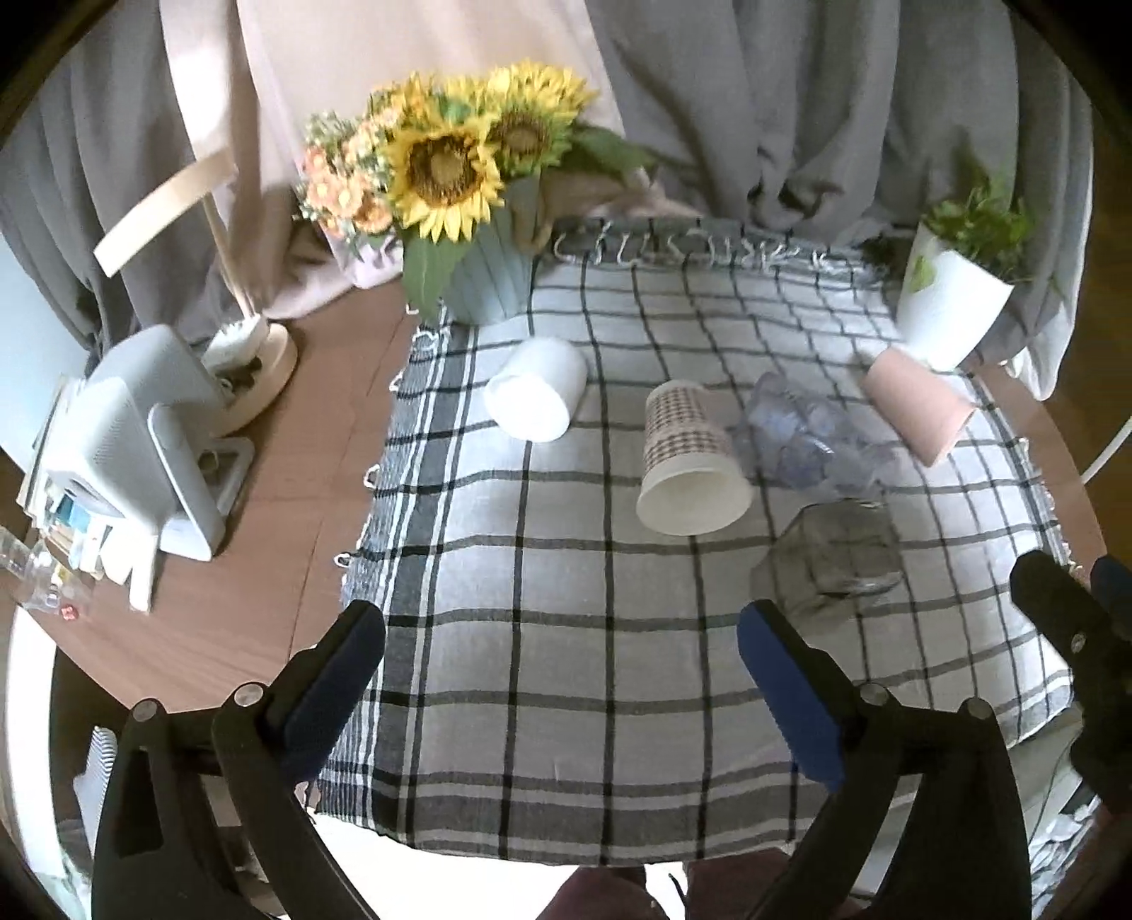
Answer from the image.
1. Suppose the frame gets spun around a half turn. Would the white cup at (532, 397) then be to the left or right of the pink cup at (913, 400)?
Right.
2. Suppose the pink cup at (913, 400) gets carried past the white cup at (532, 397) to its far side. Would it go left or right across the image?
Left.
